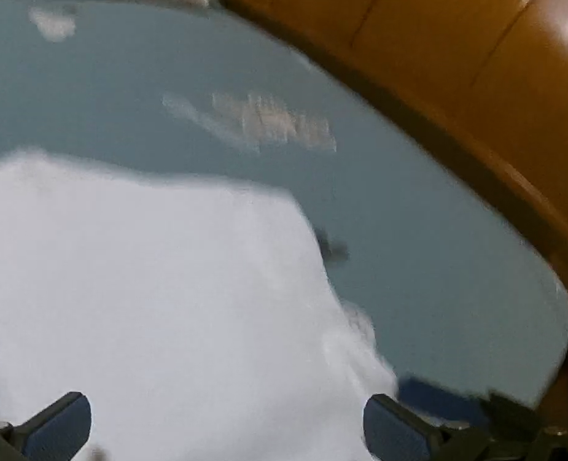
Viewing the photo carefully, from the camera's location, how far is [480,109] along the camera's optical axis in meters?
0.710

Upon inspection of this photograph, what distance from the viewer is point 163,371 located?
0.752ft

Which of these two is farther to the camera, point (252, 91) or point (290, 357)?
point (252, 91)

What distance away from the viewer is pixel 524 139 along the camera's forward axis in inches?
26.16

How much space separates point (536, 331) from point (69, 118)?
1.786 feet

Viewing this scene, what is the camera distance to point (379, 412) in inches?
4.82

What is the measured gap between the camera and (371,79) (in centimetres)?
82.3

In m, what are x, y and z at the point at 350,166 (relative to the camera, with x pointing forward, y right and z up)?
(0.559, 0.082, 0.079)

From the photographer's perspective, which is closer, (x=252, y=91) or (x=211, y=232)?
(x=211, y=232)

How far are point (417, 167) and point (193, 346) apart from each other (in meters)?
0.527

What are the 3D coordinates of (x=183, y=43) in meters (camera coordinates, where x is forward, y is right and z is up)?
(0.700, -0.154, 0.309)

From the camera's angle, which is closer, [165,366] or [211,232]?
[165,366]

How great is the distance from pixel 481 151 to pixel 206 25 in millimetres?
566

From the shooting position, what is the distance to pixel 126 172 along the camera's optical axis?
1.185 ft

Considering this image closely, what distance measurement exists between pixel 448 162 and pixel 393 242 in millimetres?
356

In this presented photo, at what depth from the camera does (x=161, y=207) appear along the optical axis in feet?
1.077

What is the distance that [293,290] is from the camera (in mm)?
313
